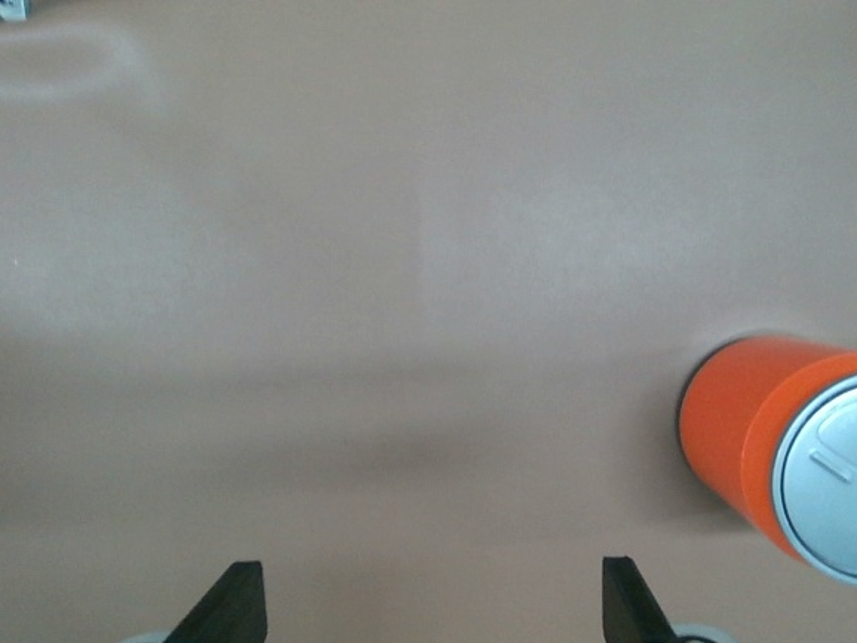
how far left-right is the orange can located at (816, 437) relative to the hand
Right 26 cm
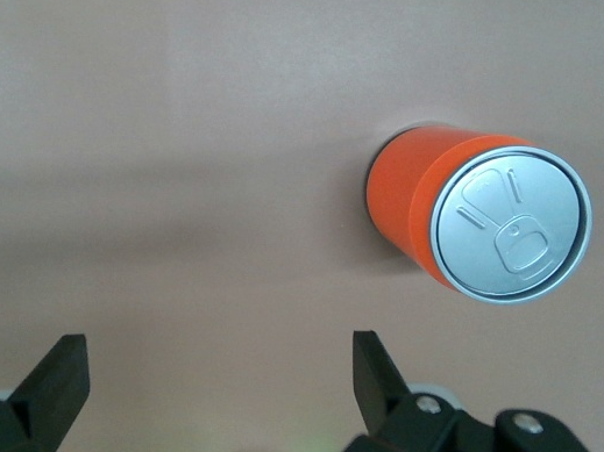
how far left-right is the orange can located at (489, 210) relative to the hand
Right 25 cm
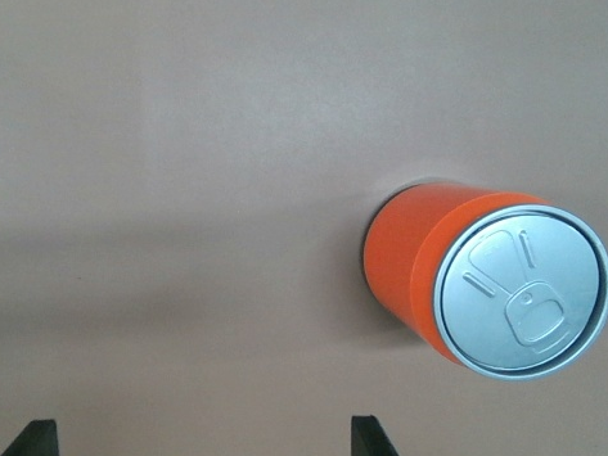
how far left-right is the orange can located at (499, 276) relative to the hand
Right 25 cm
